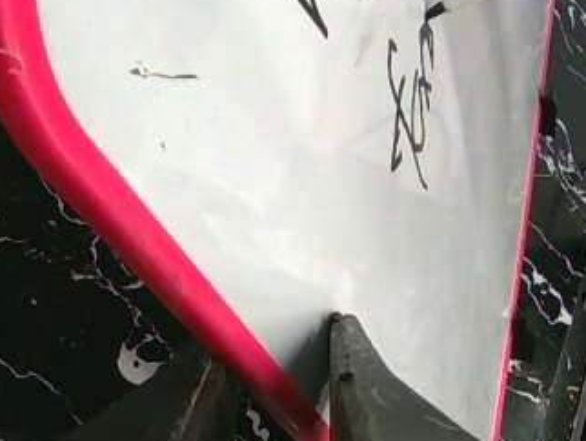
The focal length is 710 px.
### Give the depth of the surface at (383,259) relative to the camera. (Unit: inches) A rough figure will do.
approx. 7 inches

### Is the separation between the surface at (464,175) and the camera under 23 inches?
yes

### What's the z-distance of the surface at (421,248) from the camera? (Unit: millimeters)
approx. 204 millimeters

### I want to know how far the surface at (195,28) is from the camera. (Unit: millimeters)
approx. 100 millimeters

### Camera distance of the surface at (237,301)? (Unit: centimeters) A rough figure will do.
approx. 11 centimeters

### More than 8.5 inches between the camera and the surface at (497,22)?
yes

